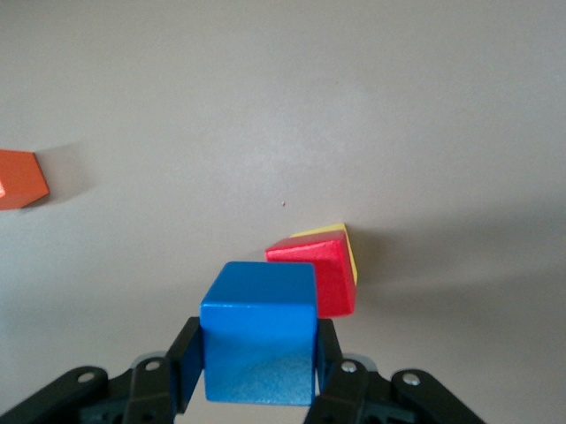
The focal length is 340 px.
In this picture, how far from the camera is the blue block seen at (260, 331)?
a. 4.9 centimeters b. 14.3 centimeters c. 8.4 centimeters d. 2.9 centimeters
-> b.
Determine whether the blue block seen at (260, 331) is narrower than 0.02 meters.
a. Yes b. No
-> b.
